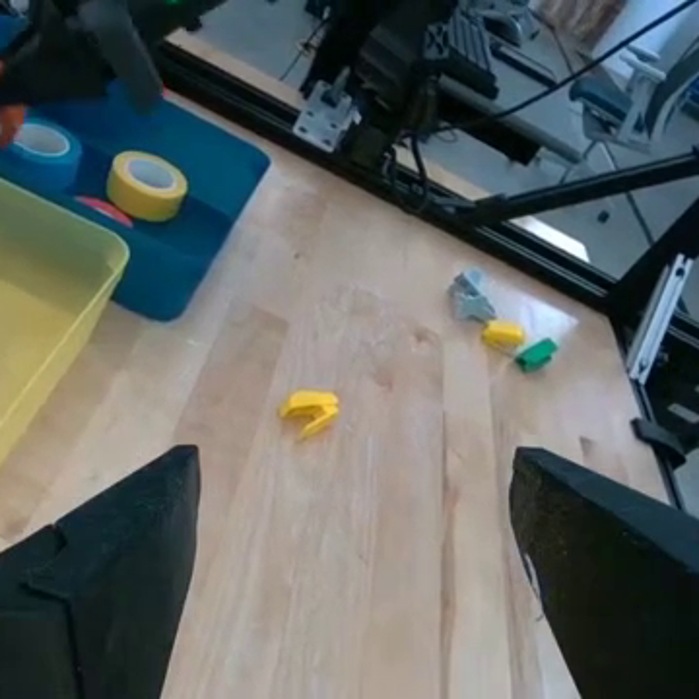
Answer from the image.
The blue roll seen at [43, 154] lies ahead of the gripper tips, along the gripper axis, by 393 mm.
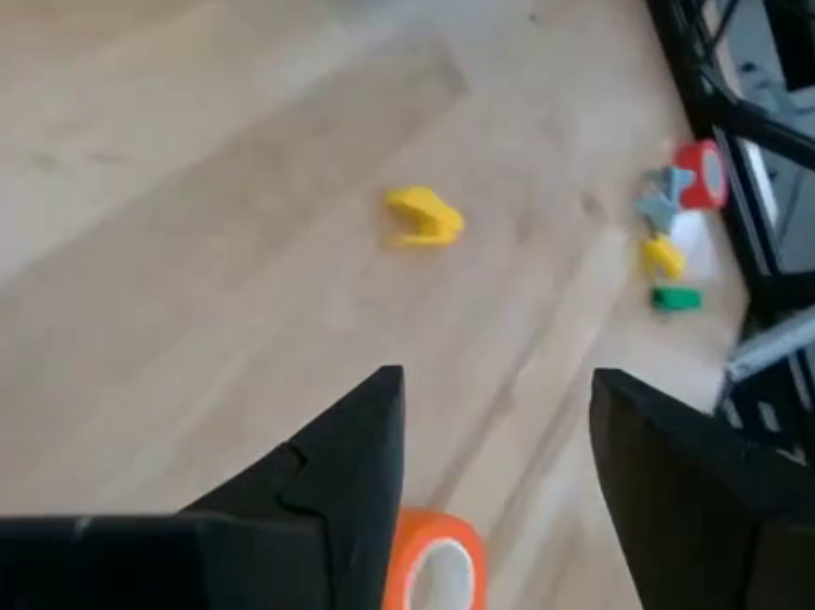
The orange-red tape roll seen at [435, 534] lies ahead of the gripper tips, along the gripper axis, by 114 mm.
